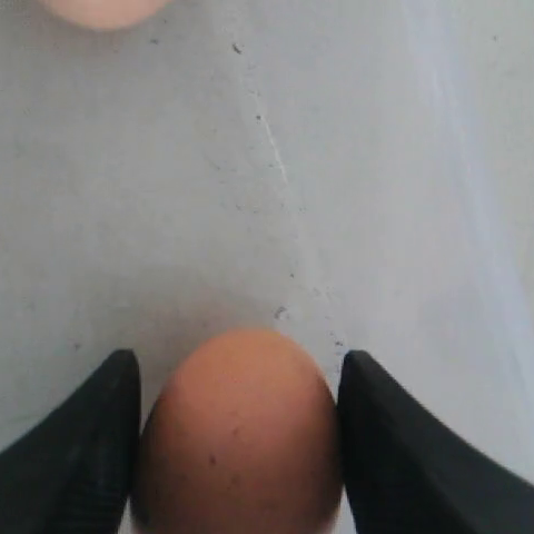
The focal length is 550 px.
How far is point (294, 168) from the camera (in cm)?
14.1
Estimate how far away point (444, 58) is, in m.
0.154
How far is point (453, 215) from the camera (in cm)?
16.2
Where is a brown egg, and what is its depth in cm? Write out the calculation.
Location: (238, 453)
Edges: (144, 432), (337, 432)
Size in the image = 337 − 144 = 193 px
True size ≈ 3.8 cm
Distance = focal length × true size / size in the image = 550 × 3.8 / 193 = 10.8 cm
